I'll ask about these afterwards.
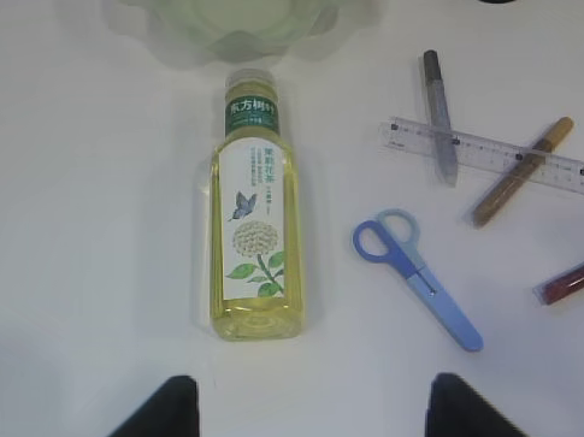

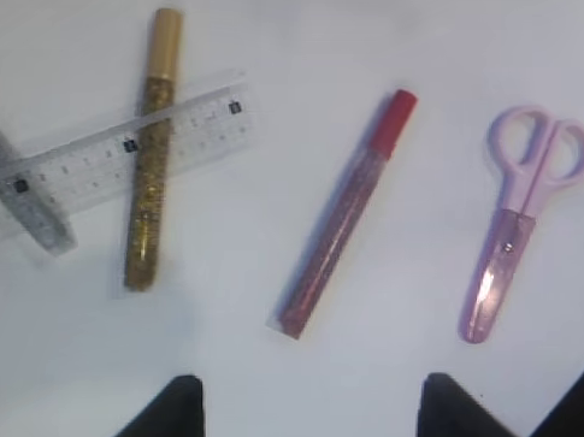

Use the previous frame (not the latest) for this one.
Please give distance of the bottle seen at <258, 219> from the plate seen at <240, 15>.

approximately 24.7 centimetres

